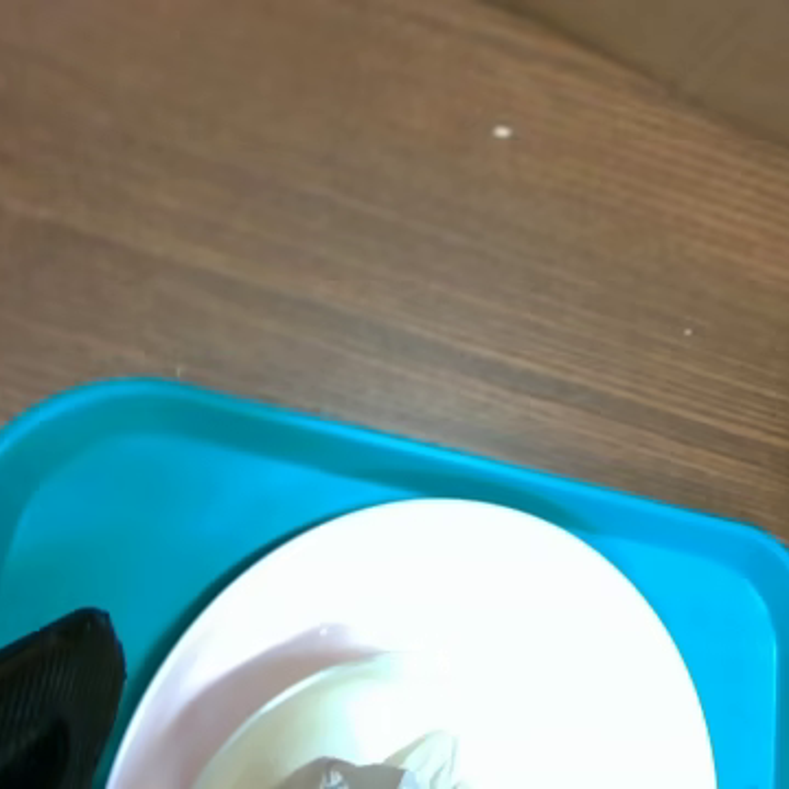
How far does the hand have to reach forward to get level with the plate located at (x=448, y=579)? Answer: Estimated 107 millimeters.
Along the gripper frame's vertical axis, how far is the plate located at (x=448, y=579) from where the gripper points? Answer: Shift 80 millimeters down.
